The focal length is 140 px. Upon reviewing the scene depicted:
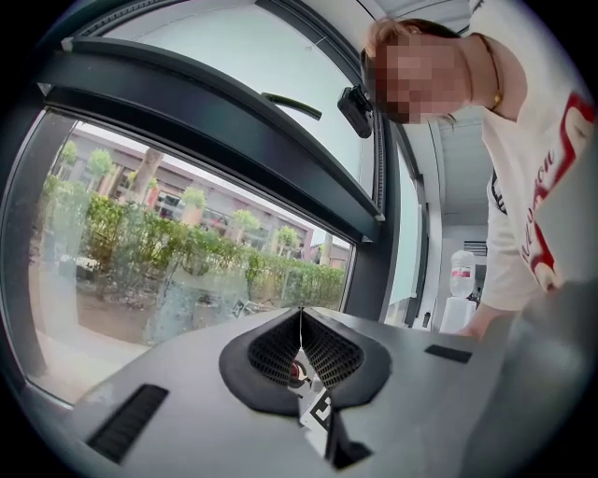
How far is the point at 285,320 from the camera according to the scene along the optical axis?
8.4 cm

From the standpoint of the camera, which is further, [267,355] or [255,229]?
[255,229]

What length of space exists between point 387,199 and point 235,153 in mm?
439

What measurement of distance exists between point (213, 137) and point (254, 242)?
0.189 m

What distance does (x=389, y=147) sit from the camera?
1.448ft

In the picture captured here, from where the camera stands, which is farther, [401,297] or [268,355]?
[401,297]

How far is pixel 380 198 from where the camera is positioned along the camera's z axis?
0.392m

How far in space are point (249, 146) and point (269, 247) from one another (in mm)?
191

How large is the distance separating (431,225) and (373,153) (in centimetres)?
281.8

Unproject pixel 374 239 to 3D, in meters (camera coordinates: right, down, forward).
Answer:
(0.219, 0.011, 0.385)

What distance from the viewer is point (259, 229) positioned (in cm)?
27.2

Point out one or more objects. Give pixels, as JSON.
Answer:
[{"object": "glass", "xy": [140, 243]}, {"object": "window handle", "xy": [355, 110]}]

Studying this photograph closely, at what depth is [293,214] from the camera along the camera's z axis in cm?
31.1

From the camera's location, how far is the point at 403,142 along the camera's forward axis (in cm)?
130.9

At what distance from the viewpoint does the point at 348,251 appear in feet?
1.482

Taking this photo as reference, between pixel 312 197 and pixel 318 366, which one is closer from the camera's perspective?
pixel 318 366

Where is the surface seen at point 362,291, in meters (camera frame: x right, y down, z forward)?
(0.189, 0.170, 0.391)

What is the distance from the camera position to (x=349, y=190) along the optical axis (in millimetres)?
294
